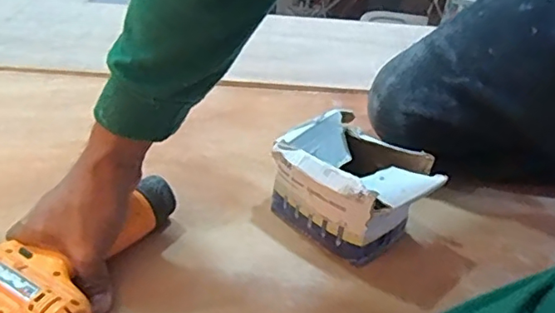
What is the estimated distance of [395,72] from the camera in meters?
0.62

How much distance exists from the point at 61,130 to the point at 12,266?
0.895 ft

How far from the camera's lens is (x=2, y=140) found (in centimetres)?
68.7

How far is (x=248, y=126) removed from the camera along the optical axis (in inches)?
29.03

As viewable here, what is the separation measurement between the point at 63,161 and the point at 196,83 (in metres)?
0.31

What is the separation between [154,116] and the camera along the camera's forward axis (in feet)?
1.42

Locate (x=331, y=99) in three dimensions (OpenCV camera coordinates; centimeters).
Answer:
(8.1, -8.5, 80.7)

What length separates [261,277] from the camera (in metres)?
0.54

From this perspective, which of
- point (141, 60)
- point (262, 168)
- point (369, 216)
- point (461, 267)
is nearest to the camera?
point (141, 60)

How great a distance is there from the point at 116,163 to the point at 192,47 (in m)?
0.13

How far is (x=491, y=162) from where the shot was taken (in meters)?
0.65

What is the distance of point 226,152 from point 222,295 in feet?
0.73

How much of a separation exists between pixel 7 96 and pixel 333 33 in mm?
522

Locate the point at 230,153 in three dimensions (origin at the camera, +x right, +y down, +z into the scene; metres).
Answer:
(-0.060, -0.004, 0.690)

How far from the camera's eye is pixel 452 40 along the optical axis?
588mm

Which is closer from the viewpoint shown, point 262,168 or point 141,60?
point 141,60

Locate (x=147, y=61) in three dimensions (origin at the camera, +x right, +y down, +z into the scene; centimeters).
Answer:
(-9.4, -6.9, 39.3)

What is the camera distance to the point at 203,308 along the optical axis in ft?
1.65

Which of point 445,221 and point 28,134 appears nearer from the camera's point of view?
point 445,221

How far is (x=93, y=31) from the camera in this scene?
2.989 ft

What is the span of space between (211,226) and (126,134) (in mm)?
183

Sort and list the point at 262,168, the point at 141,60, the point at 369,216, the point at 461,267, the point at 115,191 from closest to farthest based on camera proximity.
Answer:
the point at 141,60, the point at 115,191, the point at 369,216, the point at 461,267, the point at 262,168

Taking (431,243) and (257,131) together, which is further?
(257,131)
